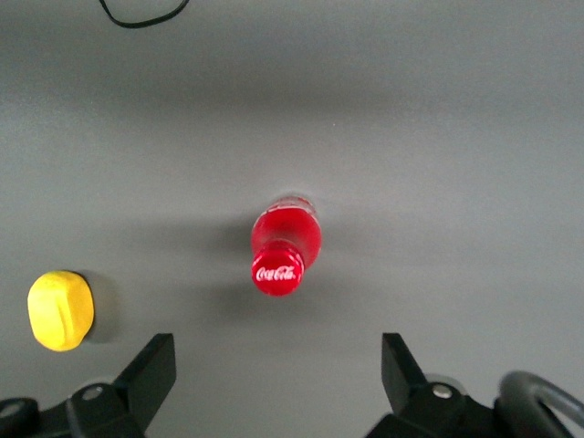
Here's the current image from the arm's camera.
In the wrist camera image, the vertical offset of the bottle at [285, 247] from the gripper's pointing line is 1.4 inches up.
The fingertips would come level with the bottle at [285, 247] after a forward move of 1.1 inches.
